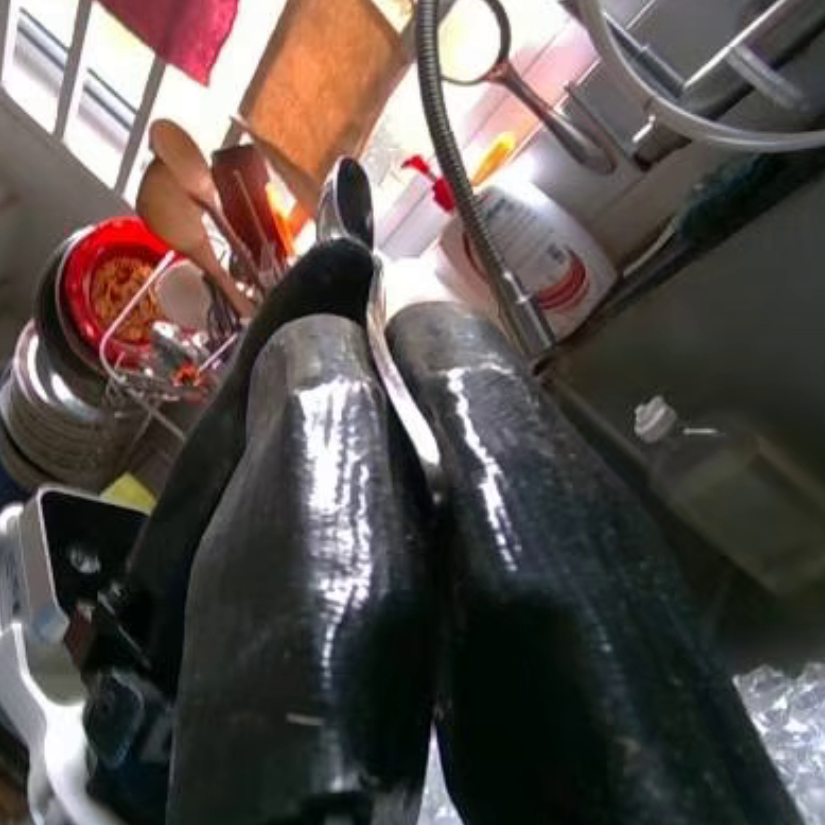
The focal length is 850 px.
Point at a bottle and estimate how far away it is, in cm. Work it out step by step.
Position in the image: (747, 497)
Edges: (704, 535), (775, 448)
Apparent size = √((775 − 704)² + (535 − 448)²) = 112 px
Real size ≈ 7.5 cm
Depth = focal length × real size ÷ apparent size = 850 × 7.5 ÷ 112 = 56.9 cm
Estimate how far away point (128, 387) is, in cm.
79.9
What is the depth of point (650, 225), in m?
0.61
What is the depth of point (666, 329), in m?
0.59
